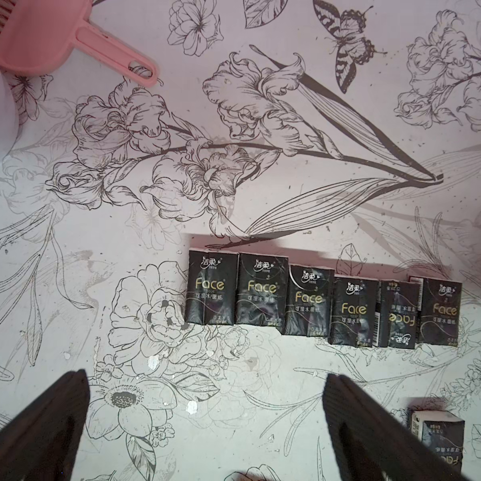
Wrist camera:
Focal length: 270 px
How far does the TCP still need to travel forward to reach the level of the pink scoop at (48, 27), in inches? 9.3 in more.
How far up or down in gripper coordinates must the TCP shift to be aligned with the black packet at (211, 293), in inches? Move the gripper 2.5 in down.
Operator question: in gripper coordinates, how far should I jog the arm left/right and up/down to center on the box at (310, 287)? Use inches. Go 3.7 in right and 2.6 in down.
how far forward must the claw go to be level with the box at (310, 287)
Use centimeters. Approx. 14.3 cm.
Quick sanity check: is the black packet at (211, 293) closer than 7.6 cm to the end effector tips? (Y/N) N
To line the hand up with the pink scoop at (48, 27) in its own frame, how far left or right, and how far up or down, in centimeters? It's 14.6 cm left and 13.5 cm up.
